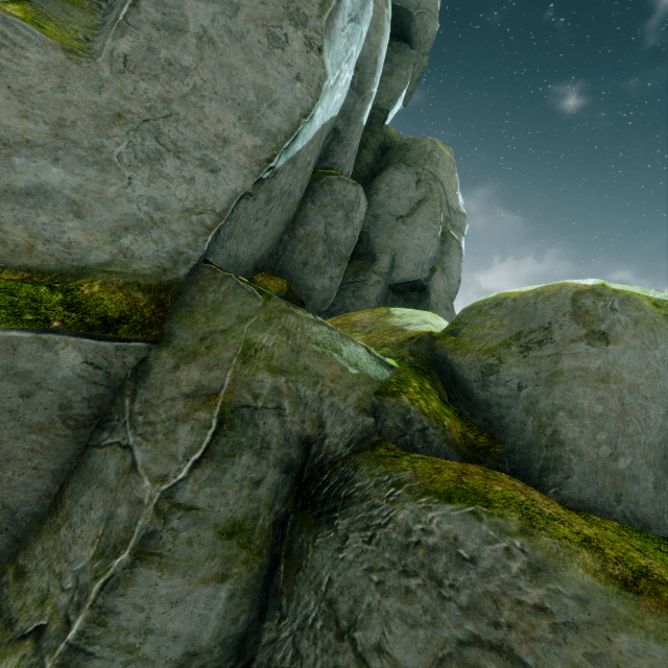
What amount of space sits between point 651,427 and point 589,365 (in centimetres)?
83

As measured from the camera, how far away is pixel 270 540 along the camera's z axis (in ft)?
10.3

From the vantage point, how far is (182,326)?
364 centimetres

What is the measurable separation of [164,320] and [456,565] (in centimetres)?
365

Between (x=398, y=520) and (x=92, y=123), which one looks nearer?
(x=398, y=520)

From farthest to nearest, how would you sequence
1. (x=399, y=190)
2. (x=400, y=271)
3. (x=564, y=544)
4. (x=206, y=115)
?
(x=399, y=190), (x=400, y=271), (x=206, y=115), (x=564, y=544)

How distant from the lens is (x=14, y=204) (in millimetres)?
3672

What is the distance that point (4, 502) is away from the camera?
288cm

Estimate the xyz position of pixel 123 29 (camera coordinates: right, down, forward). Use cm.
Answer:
(-267, -386, 424)

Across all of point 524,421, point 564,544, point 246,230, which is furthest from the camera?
point 246,230

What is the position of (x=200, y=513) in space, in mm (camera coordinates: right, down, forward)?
(-1048, 1410, 2631)

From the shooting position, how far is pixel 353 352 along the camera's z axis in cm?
395

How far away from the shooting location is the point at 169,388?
308 centimetres

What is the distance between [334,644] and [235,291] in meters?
3.54

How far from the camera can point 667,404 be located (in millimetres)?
3473

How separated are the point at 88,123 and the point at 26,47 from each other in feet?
3.02

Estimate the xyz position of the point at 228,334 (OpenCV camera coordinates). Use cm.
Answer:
(-109, 1, 343)

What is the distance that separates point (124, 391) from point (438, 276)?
8.74 meters

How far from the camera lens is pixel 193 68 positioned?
14.9ft

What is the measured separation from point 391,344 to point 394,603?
3.33m

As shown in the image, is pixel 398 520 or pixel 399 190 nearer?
pixel 398 520

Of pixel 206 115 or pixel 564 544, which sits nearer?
pixel 564 544

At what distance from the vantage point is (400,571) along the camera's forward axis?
2.76 m
